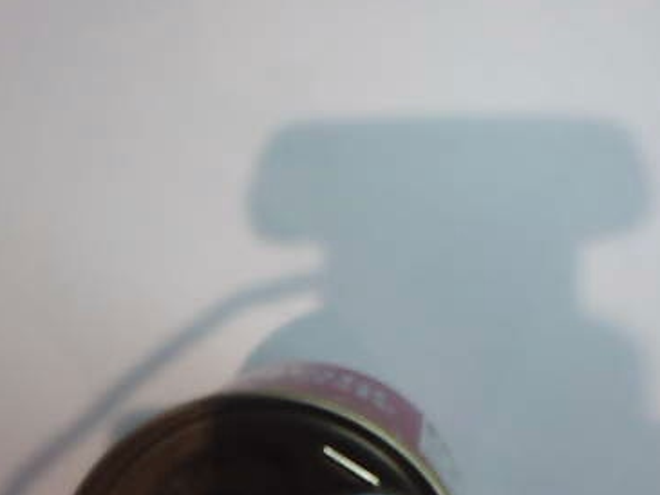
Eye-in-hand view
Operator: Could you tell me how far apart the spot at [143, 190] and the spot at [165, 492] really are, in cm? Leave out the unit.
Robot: 9.9
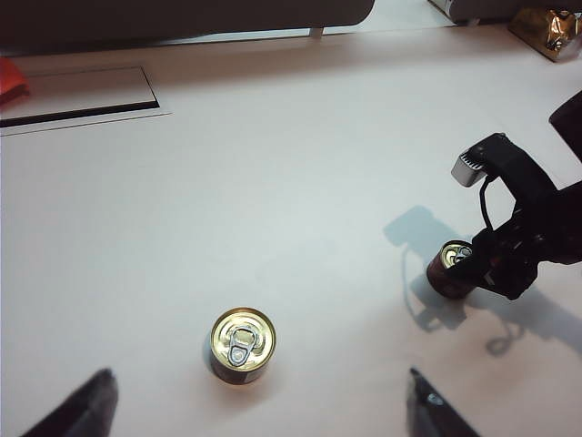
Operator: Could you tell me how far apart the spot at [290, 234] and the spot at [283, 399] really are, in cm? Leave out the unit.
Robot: 17.6
